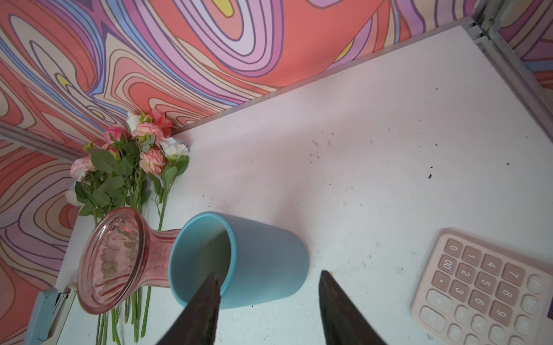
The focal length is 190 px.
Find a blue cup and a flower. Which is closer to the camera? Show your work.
Blue cup: pixel (256, 255), depth ≈ 17.3 cm
Flower: pixel (152, 159), depth ≈ 50.1 cm
Compare the depths: 17.3 < 50.1
Closer: blue cup
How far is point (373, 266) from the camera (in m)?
0.290
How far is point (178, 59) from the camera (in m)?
0.452
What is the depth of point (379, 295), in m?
0.275
